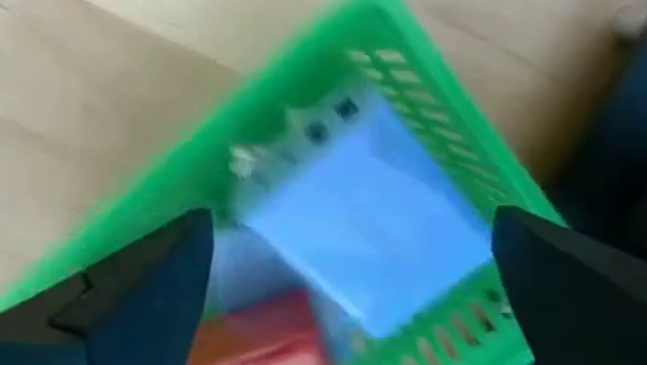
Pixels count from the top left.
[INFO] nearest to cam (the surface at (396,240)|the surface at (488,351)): The surface at (396,240).
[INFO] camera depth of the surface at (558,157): 19.2 centimeters.
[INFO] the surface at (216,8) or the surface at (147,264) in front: The surface at (147,264).
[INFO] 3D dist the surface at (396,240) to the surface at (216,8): 9.3 centimeters.
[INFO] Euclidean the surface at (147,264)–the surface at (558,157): 16.6 centimeters.
